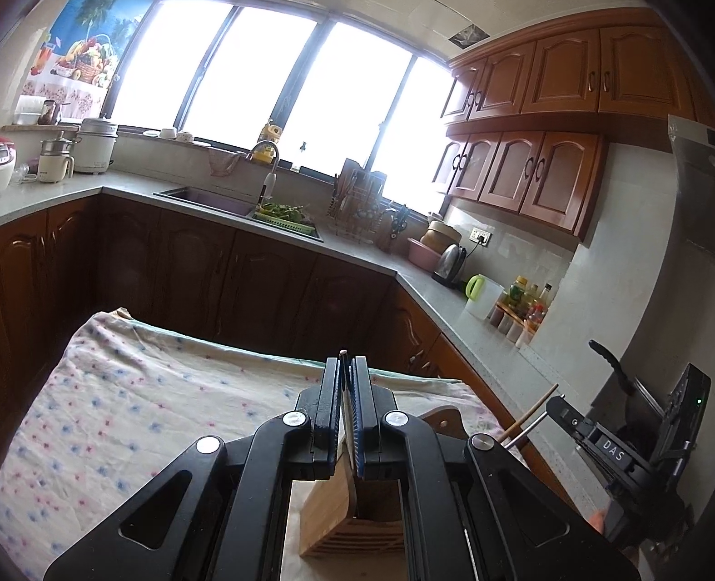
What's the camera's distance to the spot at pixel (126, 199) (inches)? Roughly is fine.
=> Depth: 33 in.
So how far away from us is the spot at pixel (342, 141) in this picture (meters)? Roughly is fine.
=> About 1.66 m from the camera.
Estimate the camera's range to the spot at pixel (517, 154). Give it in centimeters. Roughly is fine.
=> It's roughly 103 cm from the lens.
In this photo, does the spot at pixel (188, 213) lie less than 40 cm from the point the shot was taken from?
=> No.
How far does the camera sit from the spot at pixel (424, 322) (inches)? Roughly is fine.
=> 38 in.
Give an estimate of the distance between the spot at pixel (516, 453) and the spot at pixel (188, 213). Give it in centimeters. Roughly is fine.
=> 130 cm or so.
